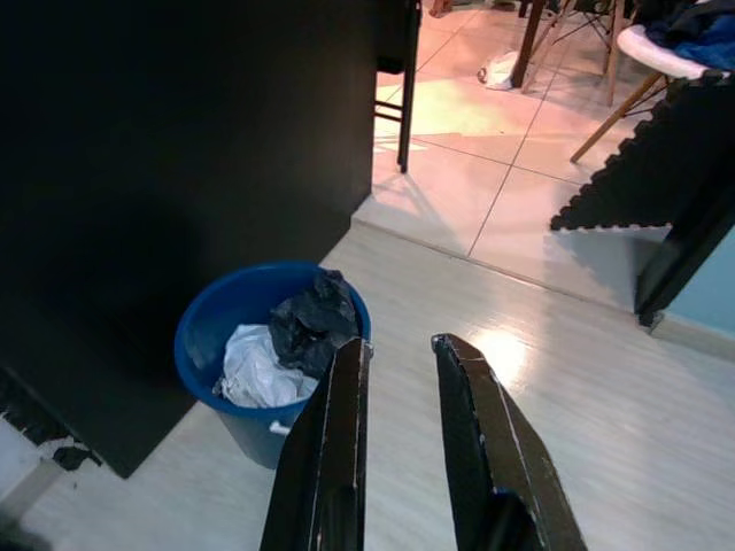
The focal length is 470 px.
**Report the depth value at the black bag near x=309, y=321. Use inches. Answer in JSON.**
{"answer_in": 31.7}

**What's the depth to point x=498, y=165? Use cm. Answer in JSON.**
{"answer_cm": 154.9}

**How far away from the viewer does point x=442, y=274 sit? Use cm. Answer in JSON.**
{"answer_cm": 119.2}

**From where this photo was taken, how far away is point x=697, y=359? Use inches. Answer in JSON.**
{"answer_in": 41.4}

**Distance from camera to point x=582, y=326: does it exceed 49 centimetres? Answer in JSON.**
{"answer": true}

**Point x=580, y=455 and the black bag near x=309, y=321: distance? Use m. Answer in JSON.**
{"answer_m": 0.576}

